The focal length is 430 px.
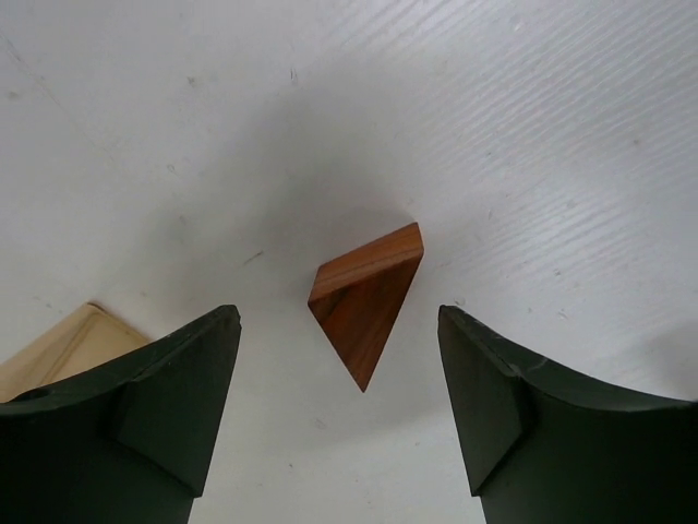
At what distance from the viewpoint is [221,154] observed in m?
0.152

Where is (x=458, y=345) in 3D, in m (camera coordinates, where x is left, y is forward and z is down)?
(-0.031, 0.123, 0.022)

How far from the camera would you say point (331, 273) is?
0.155 m

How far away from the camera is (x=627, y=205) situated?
14.9 centimetres

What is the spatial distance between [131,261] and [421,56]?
0.441 ft

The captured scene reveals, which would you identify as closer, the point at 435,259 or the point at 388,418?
the point at 435,259

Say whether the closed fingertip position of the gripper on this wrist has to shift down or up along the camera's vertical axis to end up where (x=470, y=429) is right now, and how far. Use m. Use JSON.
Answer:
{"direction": "down", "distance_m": 0.026}

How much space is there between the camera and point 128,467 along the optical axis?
78mm

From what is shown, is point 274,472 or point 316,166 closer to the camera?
point 316,166

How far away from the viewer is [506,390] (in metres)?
0.084

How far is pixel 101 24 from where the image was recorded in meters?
0.137

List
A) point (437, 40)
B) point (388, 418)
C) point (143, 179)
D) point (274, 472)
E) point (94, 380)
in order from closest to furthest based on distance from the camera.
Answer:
point (94, 380), point (437, 40), point (143, 179), point (388, 418), point (274, 472)

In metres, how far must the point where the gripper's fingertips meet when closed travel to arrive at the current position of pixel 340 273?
0.015

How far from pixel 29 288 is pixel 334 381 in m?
0.138

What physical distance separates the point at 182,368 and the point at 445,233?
101 mm

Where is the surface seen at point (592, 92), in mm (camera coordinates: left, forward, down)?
(-77, 135, -56)

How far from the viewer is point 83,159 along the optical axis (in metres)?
0.156

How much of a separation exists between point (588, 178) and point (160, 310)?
0.174 m

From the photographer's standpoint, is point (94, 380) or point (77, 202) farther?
point (77, 202)

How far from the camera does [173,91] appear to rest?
144mm

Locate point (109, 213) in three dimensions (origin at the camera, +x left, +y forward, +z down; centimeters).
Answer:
(9.4, 16.4, -2.1)

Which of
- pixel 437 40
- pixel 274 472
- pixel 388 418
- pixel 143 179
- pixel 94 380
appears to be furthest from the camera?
pixel 274 472

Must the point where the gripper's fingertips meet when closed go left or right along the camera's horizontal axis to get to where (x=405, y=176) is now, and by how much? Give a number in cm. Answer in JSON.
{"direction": "right", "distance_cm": 2.5}

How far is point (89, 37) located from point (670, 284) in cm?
22.3

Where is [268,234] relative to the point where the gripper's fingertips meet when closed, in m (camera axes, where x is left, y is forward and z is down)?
(0.026, 0.014, -0.029)

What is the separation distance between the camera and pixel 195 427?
0.112 metres
